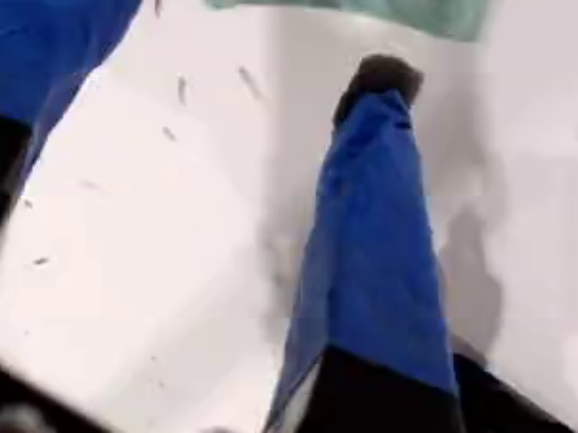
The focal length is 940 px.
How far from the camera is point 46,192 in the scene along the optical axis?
33.9cm

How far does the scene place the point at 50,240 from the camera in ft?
1.161

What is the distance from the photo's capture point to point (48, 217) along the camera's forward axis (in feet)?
1.137

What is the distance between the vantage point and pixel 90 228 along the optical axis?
0.346m
